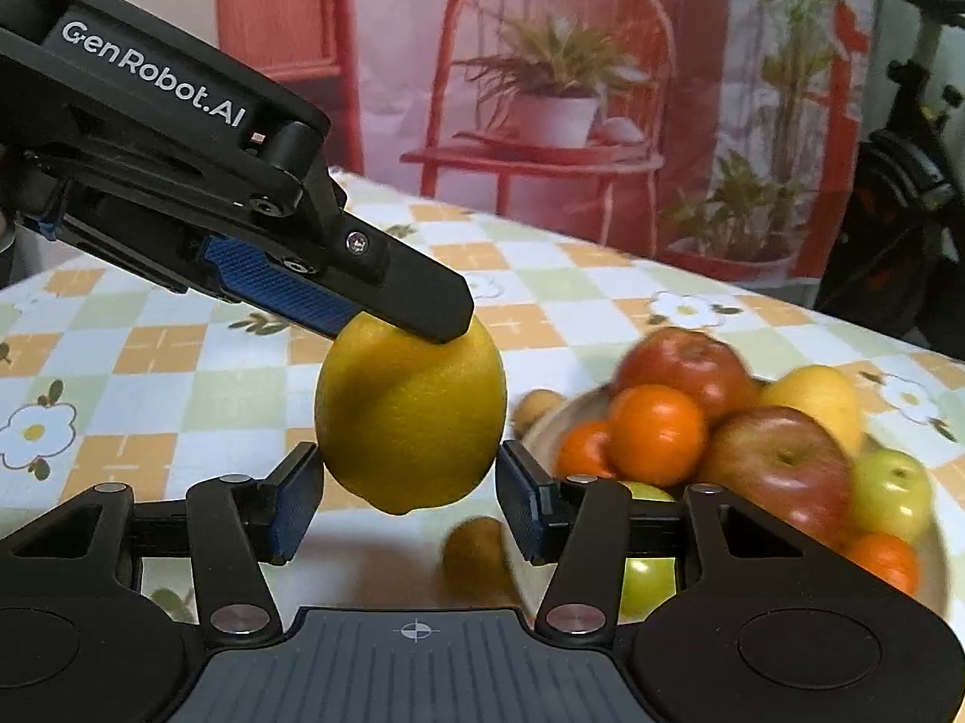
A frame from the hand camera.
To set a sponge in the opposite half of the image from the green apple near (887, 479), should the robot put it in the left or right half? left
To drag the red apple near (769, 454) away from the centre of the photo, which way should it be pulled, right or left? right
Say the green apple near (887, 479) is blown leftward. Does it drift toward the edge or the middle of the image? the middle
